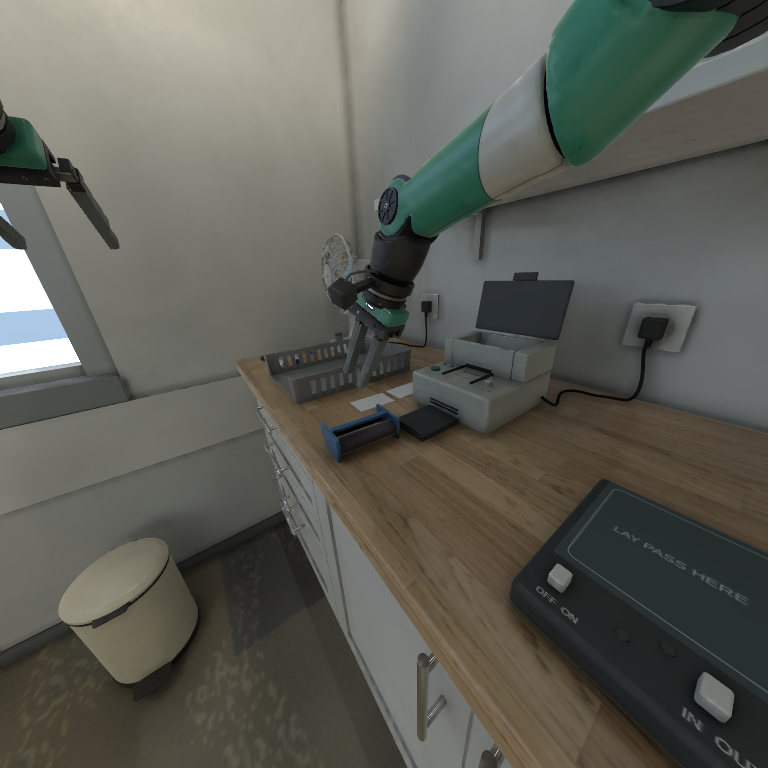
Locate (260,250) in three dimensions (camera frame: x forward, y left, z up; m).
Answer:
(1.015, 0.466, 0.504)

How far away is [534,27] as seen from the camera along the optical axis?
21.40 inches

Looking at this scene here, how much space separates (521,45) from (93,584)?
1730 millimetres

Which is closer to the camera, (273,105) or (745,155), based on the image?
(745,155)

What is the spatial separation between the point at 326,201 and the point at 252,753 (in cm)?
178.7

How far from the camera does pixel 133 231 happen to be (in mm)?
810

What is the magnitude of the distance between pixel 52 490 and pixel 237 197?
1126mm

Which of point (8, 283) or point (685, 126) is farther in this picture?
point (8, 283)

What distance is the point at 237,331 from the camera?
41.24 inches

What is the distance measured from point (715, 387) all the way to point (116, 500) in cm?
168.4

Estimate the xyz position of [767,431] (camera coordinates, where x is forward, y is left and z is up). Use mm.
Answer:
(440, -626, -78)

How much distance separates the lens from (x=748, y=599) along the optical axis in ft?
0.663

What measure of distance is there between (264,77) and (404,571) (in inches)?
55.25

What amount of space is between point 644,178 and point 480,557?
2.237 ft

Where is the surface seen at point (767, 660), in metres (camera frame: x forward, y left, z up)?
(0.171, -0.244, -0.176)

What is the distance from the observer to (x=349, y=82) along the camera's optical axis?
3.312ft

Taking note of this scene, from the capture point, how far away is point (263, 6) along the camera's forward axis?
0.835m

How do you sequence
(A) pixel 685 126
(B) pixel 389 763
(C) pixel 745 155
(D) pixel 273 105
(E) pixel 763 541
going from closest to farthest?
(E) pixel 763 541
(A) pixel 685 126
(C) pixel 745 155
(B) pixel 389 763
(D) pixel 273 105

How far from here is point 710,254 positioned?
0.440m

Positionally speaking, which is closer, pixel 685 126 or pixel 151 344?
pixel 685 126

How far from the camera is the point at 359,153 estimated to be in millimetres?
1067

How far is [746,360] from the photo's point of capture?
0.438 metres

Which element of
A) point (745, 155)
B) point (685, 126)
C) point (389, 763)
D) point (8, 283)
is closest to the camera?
point (685, 126)
